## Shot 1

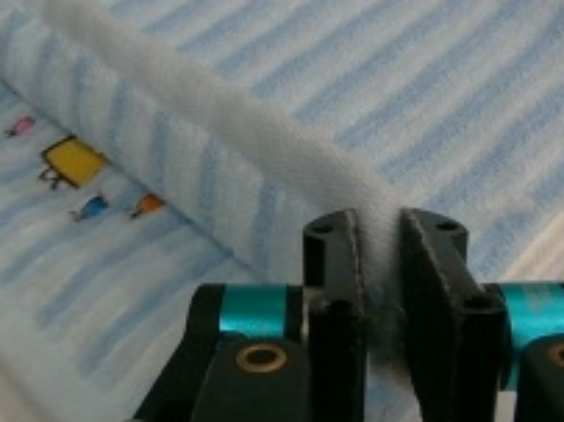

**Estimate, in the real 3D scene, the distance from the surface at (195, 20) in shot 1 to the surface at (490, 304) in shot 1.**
Around 19.1 cm

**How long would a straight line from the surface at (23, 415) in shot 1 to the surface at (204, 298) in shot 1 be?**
Around 8.2 cm

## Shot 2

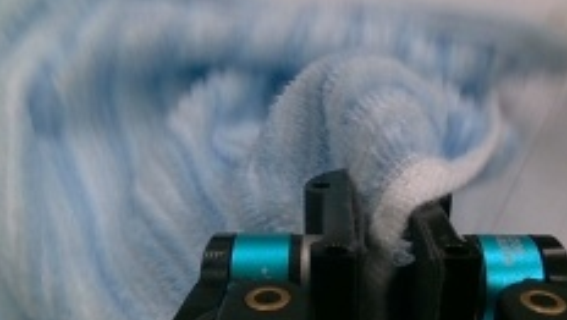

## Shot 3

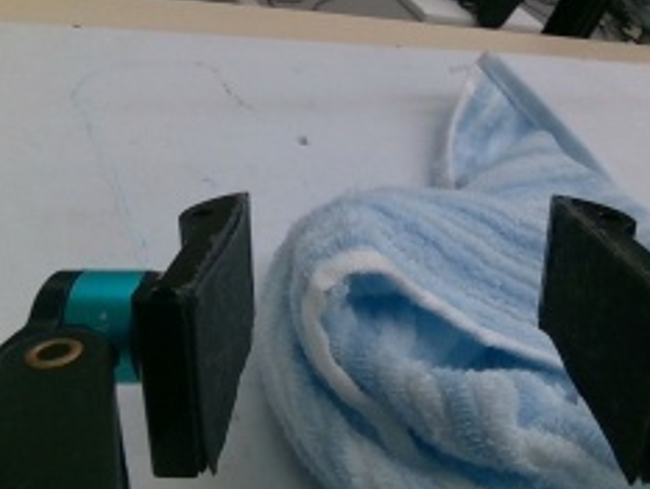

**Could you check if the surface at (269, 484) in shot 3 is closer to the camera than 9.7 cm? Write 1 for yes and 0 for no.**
0

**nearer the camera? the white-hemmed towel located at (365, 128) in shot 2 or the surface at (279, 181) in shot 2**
The white-hemmed towel located at (365, 128) in shot 2

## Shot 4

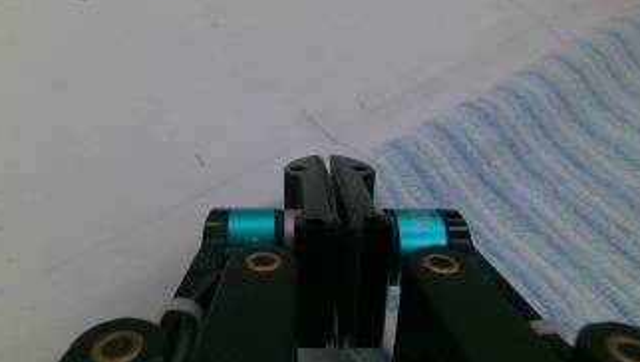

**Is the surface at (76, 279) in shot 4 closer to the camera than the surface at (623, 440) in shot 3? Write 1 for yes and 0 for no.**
0

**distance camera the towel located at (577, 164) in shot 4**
Around 16.9 cm

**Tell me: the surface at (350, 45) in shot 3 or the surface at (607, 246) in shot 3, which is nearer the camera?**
The surface at (607, 246) in shot 3

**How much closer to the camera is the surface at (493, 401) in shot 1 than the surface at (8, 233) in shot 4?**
3.6 cm

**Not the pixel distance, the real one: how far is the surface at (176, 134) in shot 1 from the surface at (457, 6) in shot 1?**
Around 12.7 cm

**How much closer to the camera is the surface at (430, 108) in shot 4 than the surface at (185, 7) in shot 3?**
19.7 cm

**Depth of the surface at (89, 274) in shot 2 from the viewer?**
Around 13.5 cm

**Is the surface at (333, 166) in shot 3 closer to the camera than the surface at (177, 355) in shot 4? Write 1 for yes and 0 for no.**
0

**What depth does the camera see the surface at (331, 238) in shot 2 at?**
Around 8.0 cm

